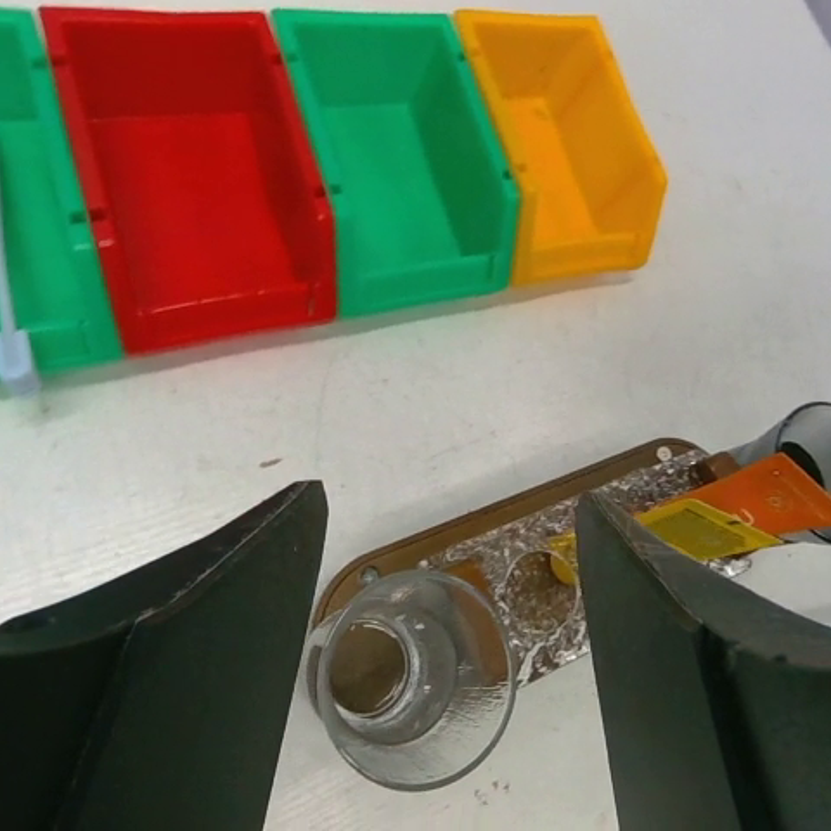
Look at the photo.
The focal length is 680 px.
the slim white plastic toothbrush at pixel 11,347 lateral offset from the gripper axis (metres; use signs: + is left) ... 0.22
the yellow bin at pixel 587,168 forward separation from the jaw tips along the gripper's axis (metres) ... 0.41
left/right shift for the yellow bin at pixel 587,168 (metres; use signs: + is left) ... -0.09
the slim white plastic toothbrush at pixel 11,347 offset from the fingertips along pointing direction (metres) ... 0.15
